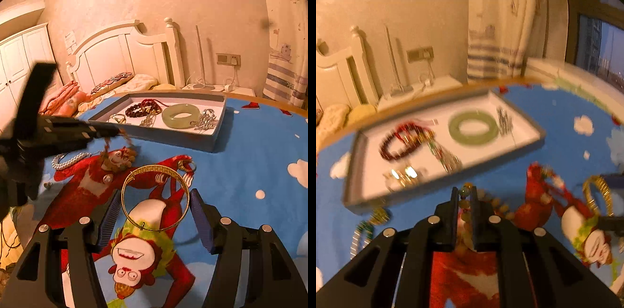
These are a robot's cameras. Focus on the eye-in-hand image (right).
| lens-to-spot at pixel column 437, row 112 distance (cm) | 28.0 |
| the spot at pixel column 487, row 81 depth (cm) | 42.7 |
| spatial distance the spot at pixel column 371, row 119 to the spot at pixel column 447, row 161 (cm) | 27.0 |
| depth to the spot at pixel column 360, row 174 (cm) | 18.1 |
